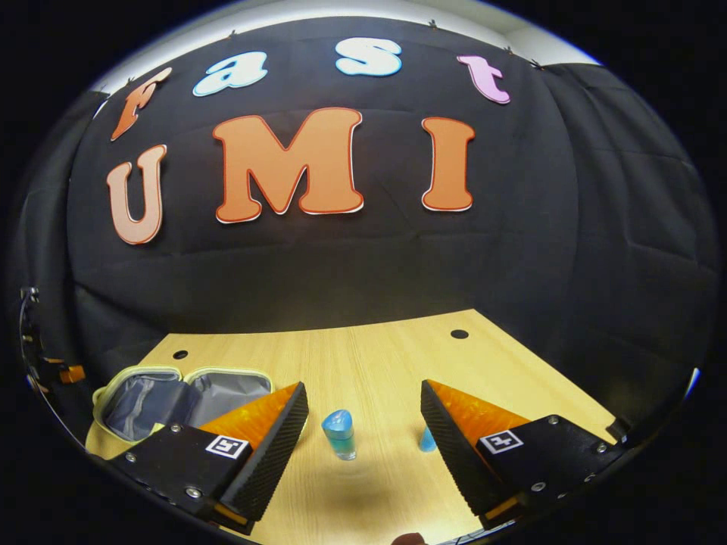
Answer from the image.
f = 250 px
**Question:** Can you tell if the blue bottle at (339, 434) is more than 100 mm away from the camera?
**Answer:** yep

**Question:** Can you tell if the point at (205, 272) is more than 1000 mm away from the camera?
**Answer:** nope

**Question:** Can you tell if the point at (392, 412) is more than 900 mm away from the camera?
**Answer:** nope

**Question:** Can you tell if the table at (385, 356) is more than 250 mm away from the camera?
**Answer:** yep

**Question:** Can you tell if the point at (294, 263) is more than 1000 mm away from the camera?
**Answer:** nope

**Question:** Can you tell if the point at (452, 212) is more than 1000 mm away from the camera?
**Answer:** nope

